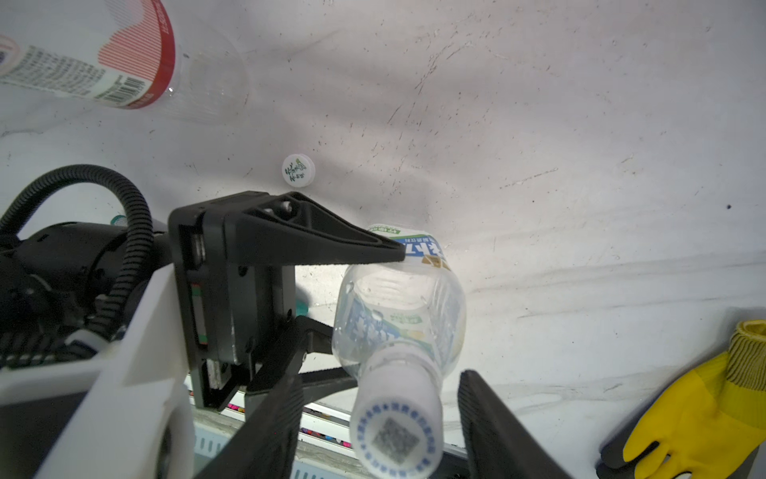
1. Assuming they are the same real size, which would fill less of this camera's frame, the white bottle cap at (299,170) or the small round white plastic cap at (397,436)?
the white bottle cap
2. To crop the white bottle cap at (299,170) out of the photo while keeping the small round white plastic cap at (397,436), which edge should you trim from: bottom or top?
top
